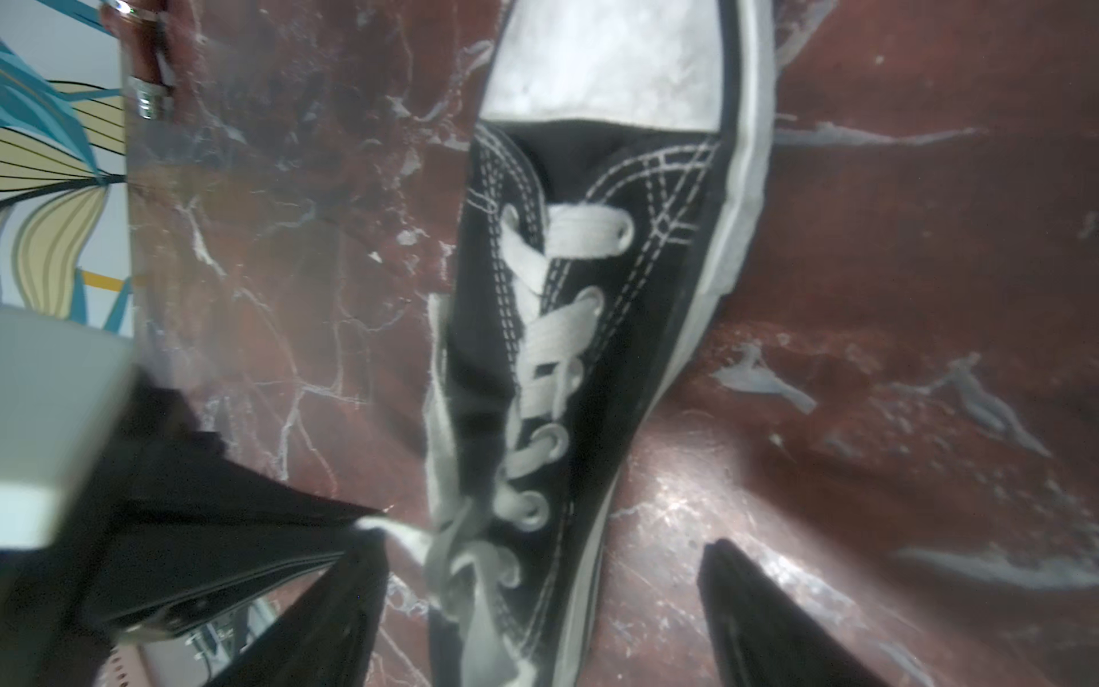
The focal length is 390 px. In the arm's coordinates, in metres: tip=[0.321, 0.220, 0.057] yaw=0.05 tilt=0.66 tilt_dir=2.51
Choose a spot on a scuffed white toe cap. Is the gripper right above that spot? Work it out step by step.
Scuffed white toe cap: pixel (608, 60)
Where the gripper would land: (549, 552)
Gap right in the picture ~ 0.014 m
Gap up in the picture ~ 0.106 m
Picture right, in the arm's axes = (cos(yaw), sin(yaw)) = (cos(0.05), sin(0.05)) = (0.999, 0.050)
Picture up, in the arm's axes = (-sin(yaw), cos(yaw)) = (-0.050, 0.999)
Move = gap right * picture right + gap up * picture up = 0.014 * (0.999, 0.050) + 0.106 * (-0.050, 0.999) = (0.009, 0.107) m
Goal = tip + move = (0.321, 0.220) + (0.009, 0.107) = (0.330, 0.327) m
Length of the move = sqrt(0.009**2 + 0.107**2) = 0.107 m
Lined up (within 0.02 m)? 0.107 >= 0.02, so no
